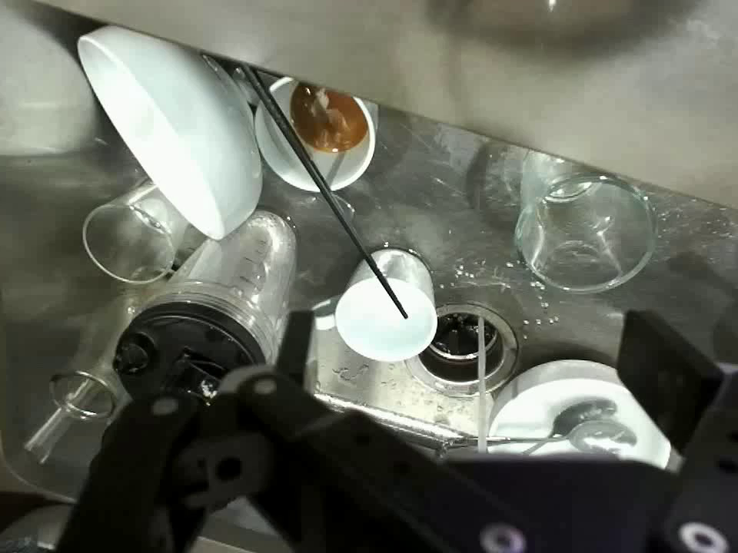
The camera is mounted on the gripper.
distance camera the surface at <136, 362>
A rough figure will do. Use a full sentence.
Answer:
The surface at <136, 362> appears at a camera distance of 35 cm.
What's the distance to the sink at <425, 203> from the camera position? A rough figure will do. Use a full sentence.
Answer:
The camera is separated from the sink at <425, 203> by 50 cm.
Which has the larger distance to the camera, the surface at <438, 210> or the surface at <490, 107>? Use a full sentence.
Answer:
Checking the surface at <438, 210> against the surface at <490, 107>, the farther from the camera turns out to be the surface at <438, 210>.
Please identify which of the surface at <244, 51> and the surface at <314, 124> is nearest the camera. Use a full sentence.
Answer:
Looking at the surface at <244, 51> and the surface at <314, 124>, what sits nearer the lens is the surface at <244, 51>.
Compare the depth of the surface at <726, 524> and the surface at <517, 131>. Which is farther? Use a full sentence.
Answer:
Comparing how far the surface at <726, 524> and the surface at <517, 131> are from the camera, the farther is the surface at <517, 131>.
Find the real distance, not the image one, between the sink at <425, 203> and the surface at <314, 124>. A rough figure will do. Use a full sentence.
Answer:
The direct distance between the sink at <425, 203> and the surface at <314, 124> works out to 12 cm.
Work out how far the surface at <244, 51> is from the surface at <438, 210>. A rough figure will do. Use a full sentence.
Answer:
The vector from the surface at <244, 51> to the surface at <438, 210> has a length of 27 cm.
